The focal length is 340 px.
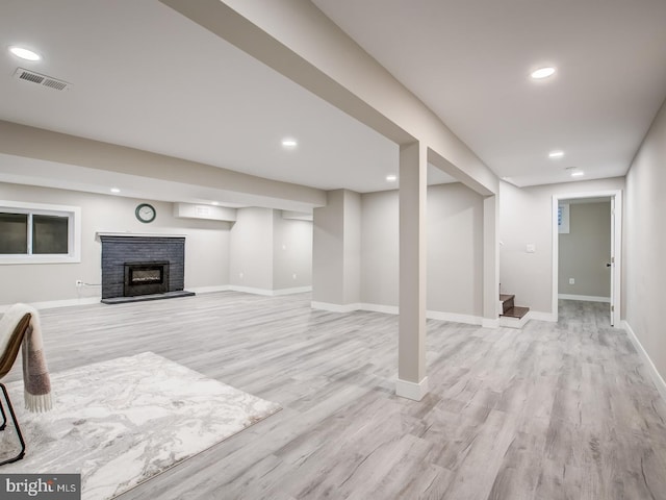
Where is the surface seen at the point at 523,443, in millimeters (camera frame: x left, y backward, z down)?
(-1213, -2129, 1226)

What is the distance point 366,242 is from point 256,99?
4.53 m

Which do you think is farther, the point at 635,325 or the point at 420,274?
the point at 635,325

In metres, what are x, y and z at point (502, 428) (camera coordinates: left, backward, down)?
(-1.16, -2.30, 1.22)

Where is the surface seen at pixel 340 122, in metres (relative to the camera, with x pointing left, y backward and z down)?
(-0.07, -3.11, -1.18)

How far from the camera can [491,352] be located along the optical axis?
4020 mm

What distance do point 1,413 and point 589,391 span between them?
14.9 feet

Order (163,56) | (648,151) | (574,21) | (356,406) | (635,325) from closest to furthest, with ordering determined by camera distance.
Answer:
(574,21) → (163,56) → (356,406) → (648,151) → (635,325)

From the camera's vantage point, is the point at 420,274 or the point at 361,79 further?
the point at 420,274

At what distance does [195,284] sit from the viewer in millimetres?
9016

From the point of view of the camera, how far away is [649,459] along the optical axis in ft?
6.43

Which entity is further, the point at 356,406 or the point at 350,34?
the point at 356,406

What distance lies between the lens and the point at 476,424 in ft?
7.72

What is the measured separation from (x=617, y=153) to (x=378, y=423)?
4248 millimetres

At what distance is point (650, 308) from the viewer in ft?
10.6

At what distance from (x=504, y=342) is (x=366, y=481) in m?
3.42

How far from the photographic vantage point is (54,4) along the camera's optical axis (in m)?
1.64

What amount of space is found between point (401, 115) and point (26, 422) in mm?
3391

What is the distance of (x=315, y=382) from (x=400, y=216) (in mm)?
1683

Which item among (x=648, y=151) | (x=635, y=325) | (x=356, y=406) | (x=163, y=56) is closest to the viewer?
(x=163, y=56)

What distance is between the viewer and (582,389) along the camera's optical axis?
2965 millimetres

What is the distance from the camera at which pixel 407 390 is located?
9.08 ft

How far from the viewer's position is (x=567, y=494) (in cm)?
168
